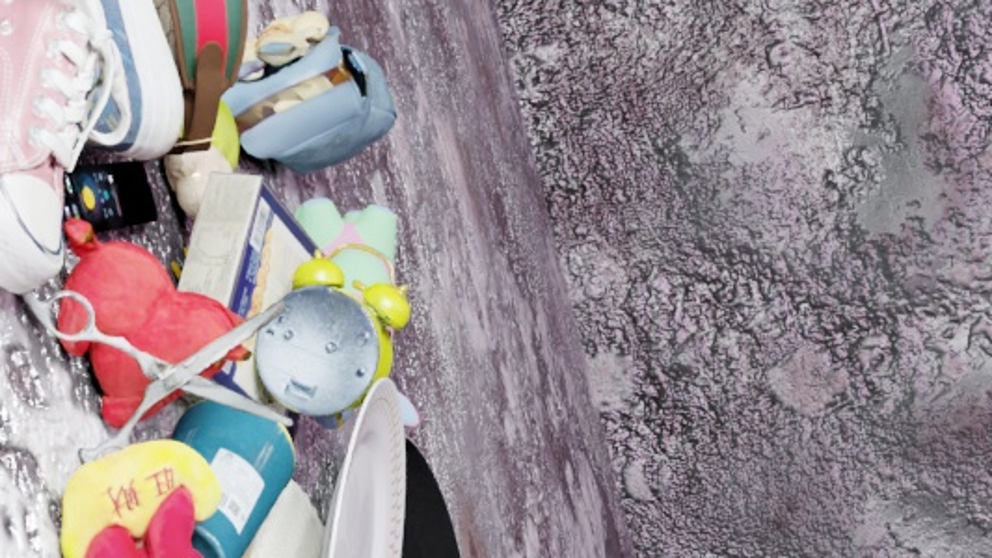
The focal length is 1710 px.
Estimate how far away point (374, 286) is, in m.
1.24
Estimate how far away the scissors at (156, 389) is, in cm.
91.9
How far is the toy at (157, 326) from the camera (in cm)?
95.3
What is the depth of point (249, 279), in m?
1.11
